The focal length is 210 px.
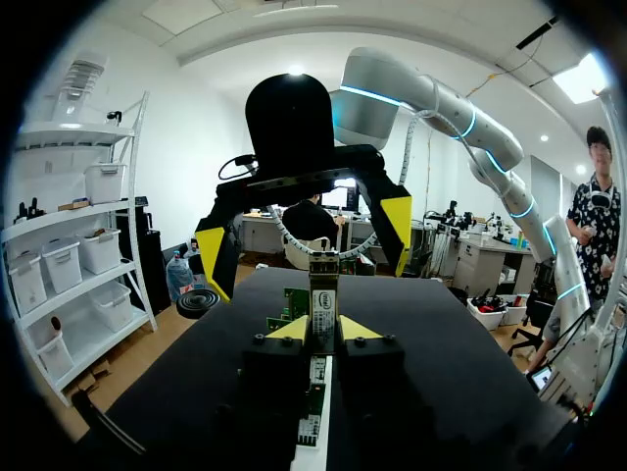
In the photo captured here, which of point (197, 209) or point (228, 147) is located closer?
point (197, 209)

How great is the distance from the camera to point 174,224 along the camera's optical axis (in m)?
1.90

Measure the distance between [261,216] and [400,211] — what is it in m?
2.68

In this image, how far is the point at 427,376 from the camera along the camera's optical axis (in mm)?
263

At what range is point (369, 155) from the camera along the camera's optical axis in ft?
0.51

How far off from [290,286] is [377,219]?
531mm

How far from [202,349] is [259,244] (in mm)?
3088

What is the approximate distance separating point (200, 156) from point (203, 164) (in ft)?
0.39

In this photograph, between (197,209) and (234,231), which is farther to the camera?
(197,209)

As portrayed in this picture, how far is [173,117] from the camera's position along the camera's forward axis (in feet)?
5.00

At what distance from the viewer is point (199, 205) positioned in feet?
7.49

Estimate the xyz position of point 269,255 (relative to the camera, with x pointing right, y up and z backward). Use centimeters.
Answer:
(-85.0, -25.1, -322.7)

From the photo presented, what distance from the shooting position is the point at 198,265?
48.59 inches

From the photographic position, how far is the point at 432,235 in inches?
95.96

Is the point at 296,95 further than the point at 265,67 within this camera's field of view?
No

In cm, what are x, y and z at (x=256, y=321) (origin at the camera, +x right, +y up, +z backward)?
(-14.8, -18.1, -41.7)

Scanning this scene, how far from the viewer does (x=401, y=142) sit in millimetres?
2725

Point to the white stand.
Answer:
(325, 423)
